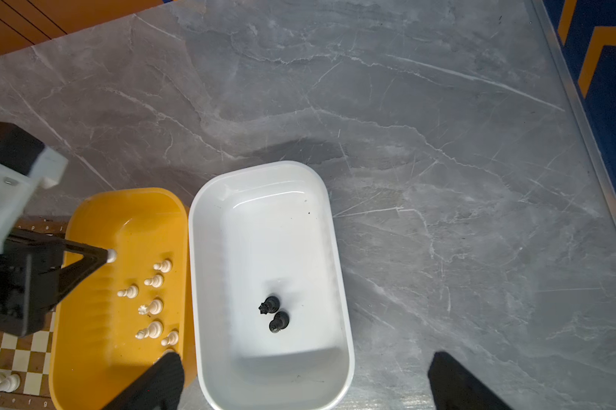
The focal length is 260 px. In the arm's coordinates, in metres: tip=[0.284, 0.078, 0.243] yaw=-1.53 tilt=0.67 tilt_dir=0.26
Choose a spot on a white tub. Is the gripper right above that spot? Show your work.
White tub: at (265, 167)
Going straight down, the gripper lands at: (333, 297)
Offset right in the image: about -0.071 m
Offset up in the image: about 0.139 m
Image right, in the arm's axes = (cos(yaw), sin(yaw)) = (cos(-1.53), sin(-1.53)) = (0.041, -0.999)
Image up, in the arm's axes = (-sin(yaw), cos(yaw)) = (0.999, 0.041)
Move = offset right * image right + offset up * image up = -0.071 * (0.041, -0.999) + 0.139 * (0.999, 0.041) = (0.136, 0.077) m
Target = tip + move = (0.284, 0.078) + (0.136, 0.077) = (0.420, 0.155) m
Length of the move = sqrt(0.136^2 + 0.077^2) = 0.156 m
Lined up (within 0.02 m)? 0.156 >= 0.02, so no
